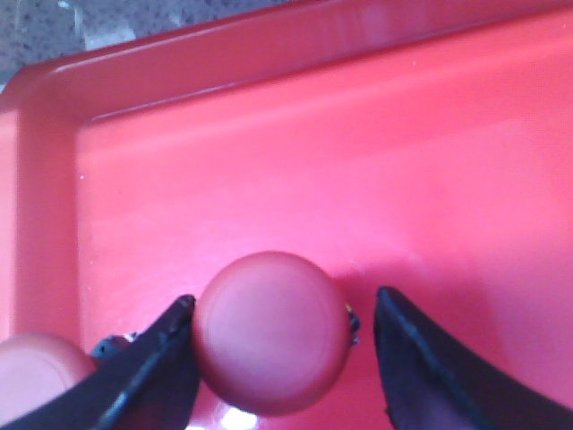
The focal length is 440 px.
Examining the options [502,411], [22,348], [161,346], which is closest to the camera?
[502,411]

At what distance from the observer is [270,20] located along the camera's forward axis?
188 mm

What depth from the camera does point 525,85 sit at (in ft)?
0.665

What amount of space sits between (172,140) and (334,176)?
0.264 feet

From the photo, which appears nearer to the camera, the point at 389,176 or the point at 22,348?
the point at 22,348

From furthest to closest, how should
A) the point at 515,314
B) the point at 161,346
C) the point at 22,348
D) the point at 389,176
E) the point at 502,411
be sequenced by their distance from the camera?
the point at 389,176
the point at 515,314
the point at 22,348
the point at 161,346
the point at 502,411

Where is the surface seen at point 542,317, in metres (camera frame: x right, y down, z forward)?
(0.097, 0.042, 0.168)

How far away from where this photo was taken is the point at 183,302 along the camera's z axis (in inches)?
4.16

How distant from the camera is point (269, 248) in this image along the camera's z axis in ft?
0.622

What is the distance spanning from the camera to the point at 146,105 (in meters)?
0.221

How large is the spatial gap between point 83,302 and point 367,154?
140 mm

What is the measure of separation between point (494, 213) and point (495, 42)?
0.087 m

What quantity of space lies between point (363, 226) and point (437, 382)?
4.59 inches

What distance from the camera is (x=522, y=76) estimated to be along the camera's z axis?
20.4cm

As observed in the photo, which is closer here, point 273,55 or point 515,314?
point 515,314

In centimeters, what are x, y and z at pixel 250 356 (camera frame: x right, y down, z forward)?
(-0.8, 3.5, 10.1)

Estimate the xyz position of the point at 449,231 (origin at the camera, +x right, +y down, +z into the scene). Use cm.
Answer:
(6.9, 1.1, 18.3)

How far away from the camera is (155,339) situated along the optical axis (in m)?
0.089

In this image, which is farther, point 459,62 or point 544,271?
point 459,62

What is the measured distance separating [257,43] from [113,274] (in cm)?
12.0

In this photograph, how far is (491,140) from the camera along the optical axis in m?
0.195

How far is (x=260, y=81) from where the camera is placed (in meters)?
0.218

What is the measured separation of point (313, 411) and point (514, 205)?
0.115 metres
